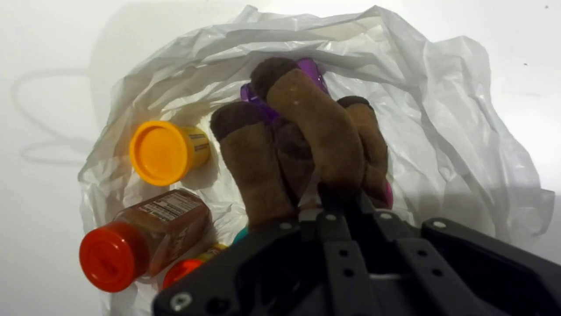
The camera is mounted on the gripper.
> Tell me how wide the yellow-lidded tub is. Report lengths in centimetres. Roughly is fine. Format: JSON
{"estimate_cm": 6}
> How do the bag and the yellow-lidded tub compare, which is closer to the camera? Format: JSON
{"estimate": "bag"}
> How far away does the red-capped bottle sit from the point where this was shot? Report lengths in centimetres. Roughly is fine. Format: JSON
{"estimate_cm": 25}
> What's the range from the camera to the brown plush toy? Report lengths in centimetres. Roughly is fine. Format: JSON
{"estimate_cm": 14}
